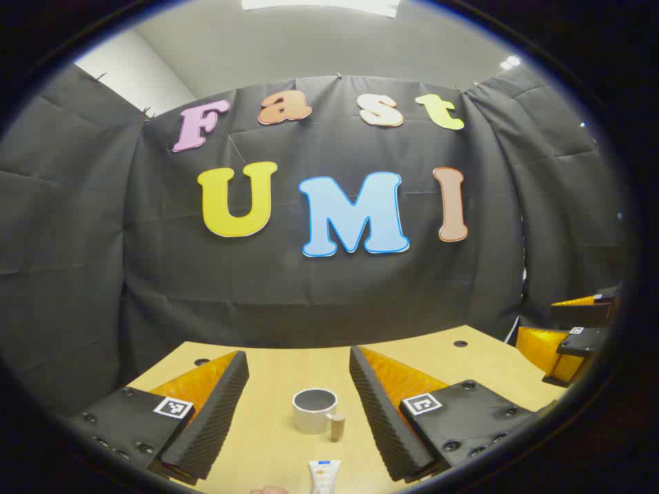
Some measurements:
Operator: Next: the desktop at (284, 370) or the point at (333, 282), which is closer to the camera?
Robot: desktop at (284, 370)
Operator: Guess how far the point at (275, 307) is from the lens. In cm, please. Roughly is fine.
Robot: 50
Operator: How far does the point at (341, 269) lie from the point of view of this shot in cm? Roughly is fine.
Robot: 52
